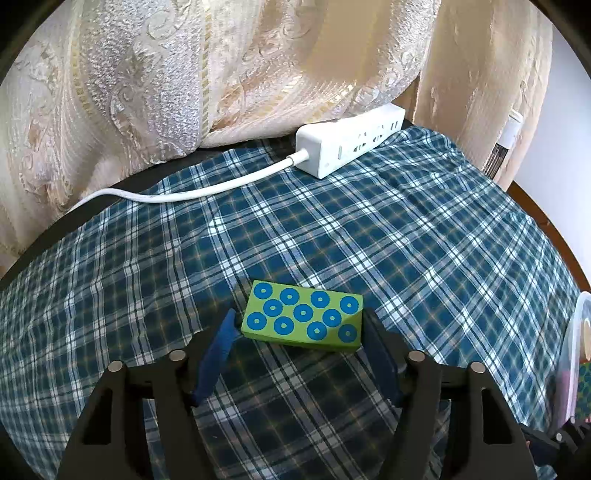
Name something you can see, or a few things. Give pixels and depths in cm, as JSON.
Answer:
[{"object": "green dotted block", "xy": [304, 319], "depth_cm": 11.0}]

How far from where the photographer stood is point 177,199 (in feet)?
0.560

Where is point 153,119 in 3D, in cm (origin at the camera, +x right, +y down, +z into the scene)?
(-12.2, -11.1, 14.1)

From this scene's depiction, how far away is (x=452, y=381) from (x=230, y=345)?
0.100 m

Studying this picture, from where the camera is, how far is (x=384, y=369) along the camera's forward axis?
76 millimetres

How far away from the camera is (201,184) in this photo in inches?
7.74

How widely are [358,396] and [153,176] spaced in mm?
263

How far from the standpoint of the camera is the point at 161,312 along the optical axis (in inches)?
4.85

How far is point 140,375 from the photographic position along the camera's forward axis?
6.1 centimetres

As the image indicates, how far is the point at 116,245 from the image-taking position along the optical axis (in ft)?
0.503

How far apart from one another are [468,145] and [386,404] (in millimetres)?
465

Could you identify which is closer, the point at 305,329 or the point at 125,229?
the point at 305,329

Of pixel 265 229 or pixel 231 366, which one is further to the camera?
pixel 265 229

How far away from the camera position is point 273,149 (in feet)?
0.745

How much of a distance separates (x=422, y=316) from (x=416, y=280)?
26 mm

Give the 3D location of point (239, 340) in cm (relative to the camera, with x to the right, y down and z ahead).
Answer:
(-3.1, 5.0, 11.6)

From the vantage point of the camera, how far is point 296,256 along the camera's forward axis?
150 mm

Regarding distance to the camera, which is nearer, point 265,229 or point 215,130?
point 265,229
